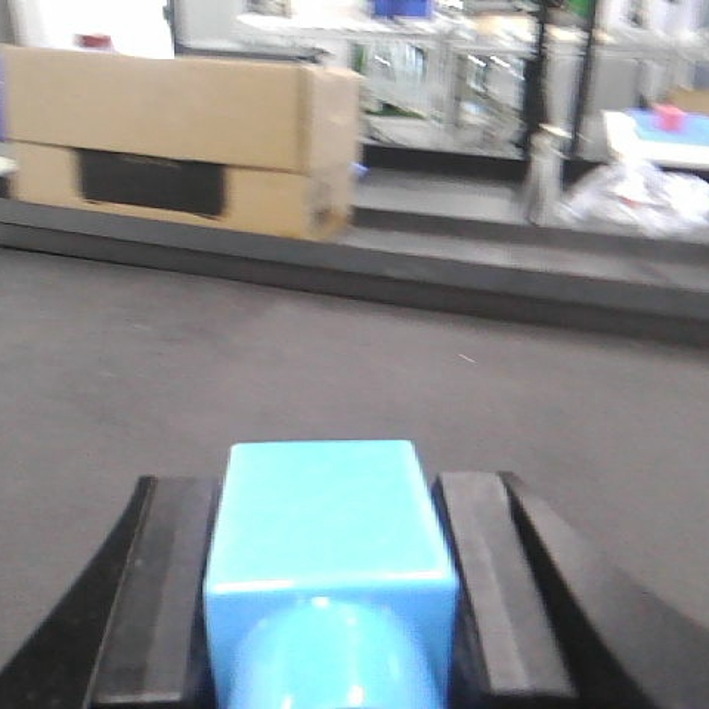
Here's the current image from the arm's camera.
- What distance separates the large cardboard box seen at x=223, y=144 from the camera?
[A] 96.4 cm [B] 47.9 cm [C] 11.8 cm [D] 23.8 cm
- [A] 96.4 cm
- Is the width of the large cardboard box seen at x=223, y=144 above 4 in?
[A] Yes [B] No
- [A] Yes
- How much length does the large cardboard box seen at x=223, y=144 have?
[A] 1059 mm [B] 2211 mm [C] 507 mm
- [C] 507 mm
